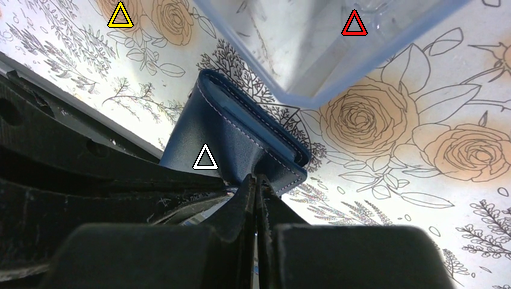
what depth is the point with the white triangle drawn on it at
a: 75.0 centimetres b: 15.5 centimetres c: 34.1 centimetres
b
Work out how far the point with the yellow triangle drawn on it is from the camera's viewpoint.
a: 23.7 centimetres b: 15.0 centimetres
b
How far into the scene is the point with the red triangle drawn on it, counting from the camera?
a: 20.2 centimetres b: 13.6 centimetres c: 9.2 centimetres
c
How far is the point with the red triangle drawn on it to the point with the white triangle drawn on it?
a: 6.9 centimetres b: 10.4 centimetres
b
